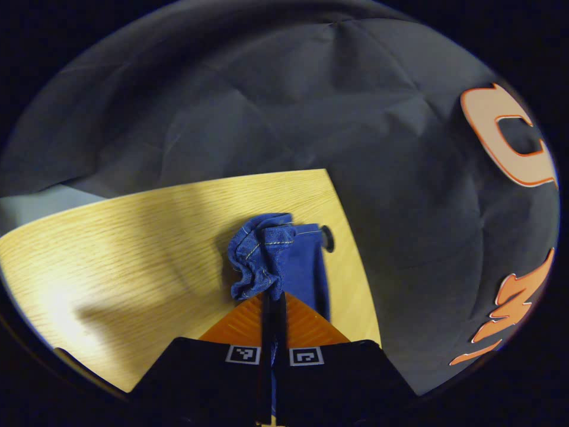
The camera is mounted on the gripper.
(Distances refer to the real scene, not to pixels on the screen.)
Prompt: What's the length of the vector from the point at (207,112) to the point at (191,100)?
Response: 6.8 cm

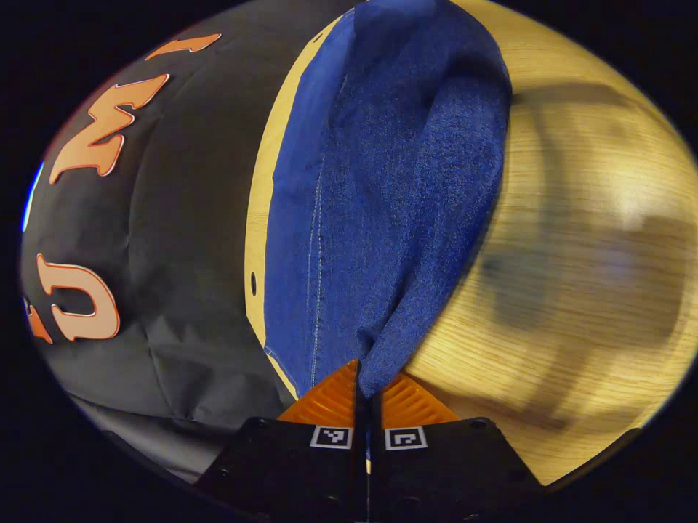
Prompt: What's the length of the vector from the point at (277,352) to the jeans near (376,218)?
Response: 29.7 cm

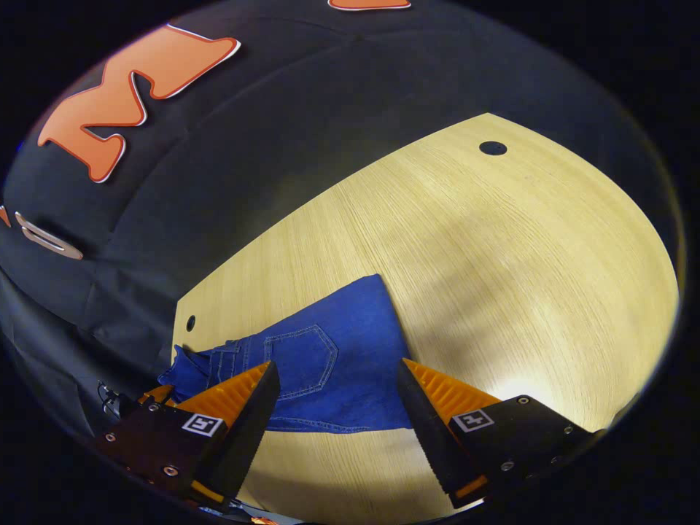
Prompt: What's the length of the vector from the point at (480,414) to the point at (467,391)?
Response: 2.9 cm

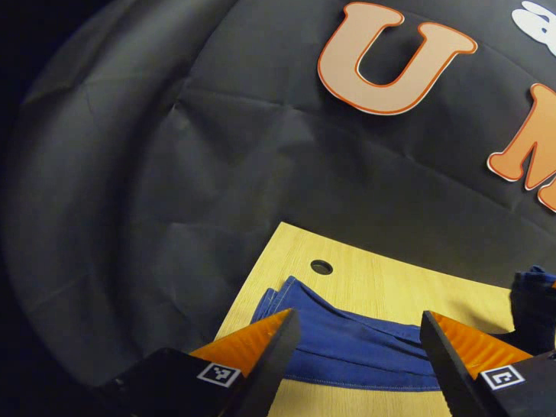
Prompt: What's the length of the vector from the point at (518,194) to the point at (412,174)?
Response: 34.8 cm

